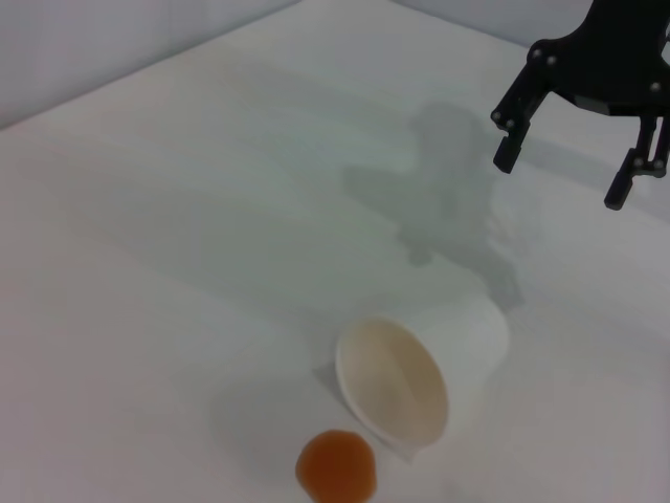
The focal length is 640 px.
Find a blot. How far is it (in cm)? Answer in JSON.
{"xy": [336, 472], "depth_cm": 31.9}
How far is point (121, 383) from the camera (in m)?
0.341
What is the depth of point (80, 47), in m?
0.555
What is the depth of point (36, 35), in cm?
51.1
